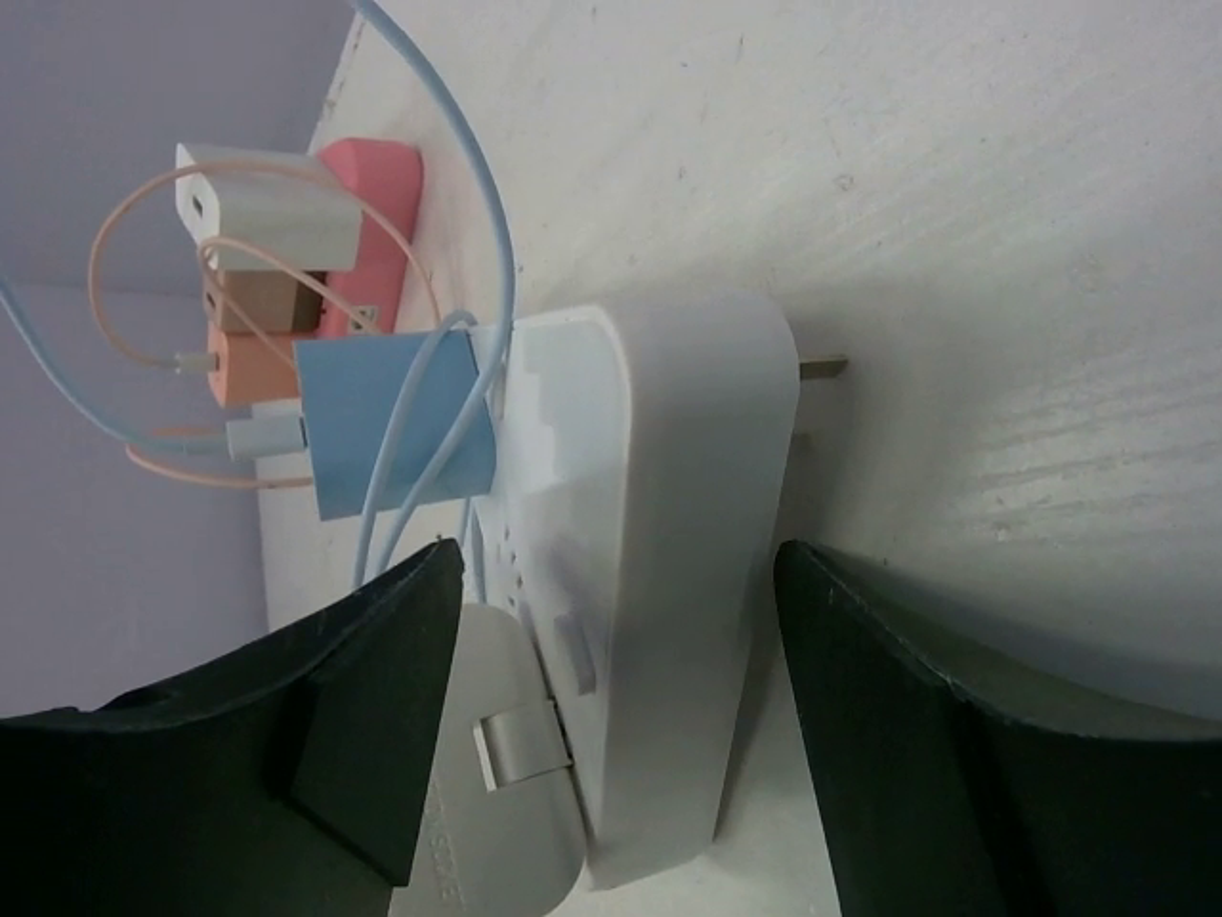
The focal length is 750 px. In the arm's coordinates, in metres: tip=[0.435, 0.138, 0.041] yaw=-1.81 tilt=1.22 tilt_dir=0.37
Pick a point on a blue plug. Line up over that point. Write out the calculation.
Blue plug: at (346, 419)
Where the gripper would land: (619, 560)
Error right in the image ≈ -0.054 m
Error up in the image ≈ 0.030 m
Image right, in the arm's axes = (cos(yaw), sin(yaw)) = (cos(-1.81), sin(-1.81)) = (-0.237, -0.972)
Image up, in the arm's axes = (-sin(yaw), cos(yaw)) = (0.972, -0.237)
Move = error right × image right + error up × image up = -0.054 × (-0.237, -0.972) + 0.030 × (0.972, -0.237) = (0.042, 0.045) m
Goal = tip + move = (0.435, 0.138) + (0.042, 0.045) = (0.477, 0.183) m
Distance to move = √(0.042² + 0.045²) = 0.062 m
Lined up before moving (within 0.02 m)? 0.062 ≥ 0.02, so no
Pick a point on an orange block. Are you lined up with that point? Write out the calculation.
Orange block: at (245, 352)
Where the gripper would land: (619, 560)
Error right in the image ≈ -0.257 m
Error up in the image ≈ 0.072 m
Image right, in the arm's axes = (cos(yaw), sin(yaw)) = (cos(-1.81), sin(-1.81)) = (-0.237, -0.972)
Image up, in the arm's axes = (-sin(yaw), cos(yaw)) = (0.972, -0.237)
Move = error right × image right + error up × image up = -0.257 × (-0.237, -0.972) + 0.072 × (0.972, -0.237) = (0.131, 0.233) m
Goal = tip + move = (0.435, 0.138) + (0.131, 0.233) = (0.566, 0.371) m
Distance to move = √(0.131² + 0.233²) = 0.267 m
Lined up (within 0.02 m)? 0.267 ≥ 0.02, so no
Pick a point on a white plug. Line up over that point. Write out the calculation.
White plug: at (258, 201)
Where the gripper would land: (619, 560)
Error right in the image ≈ -0.185 m
Error up in the image ≈ 0.120 m
Image right, in the arm's axes = (cos(yaw), sin(yaw)) = (cos(-1.81), sin(-1.81)) = (-0.237, -0.972)
Image up, in the arm's axes = (-sin(yaw), cos(yaw)) = (0.972, -0.237)
Move = error right × image right + error up × image up = -0.185 × (-0.237, -0.972) + 0.120 × (0.972, -0.237) = (0.160, 0.151) m
Goal = tip + move = (0.435, 0.138) + (0.160, 0.151) = (0.595, 0.289) m
Distance to move = √(0.160² + 0.151²) = 0.220 m
Lined up before moving (within 0.02 m)? 0.220 ≥ 0.02, so no
